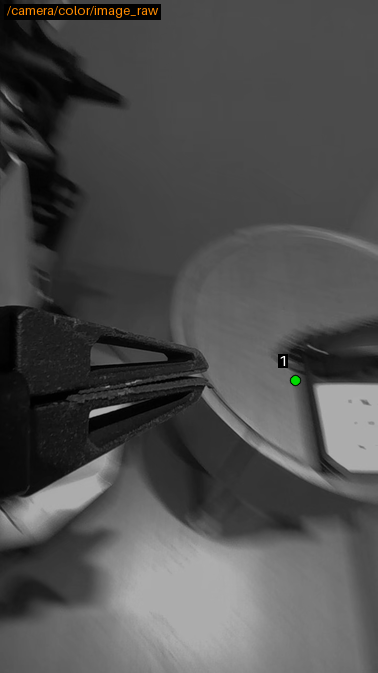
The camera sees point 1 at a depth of 14 in.
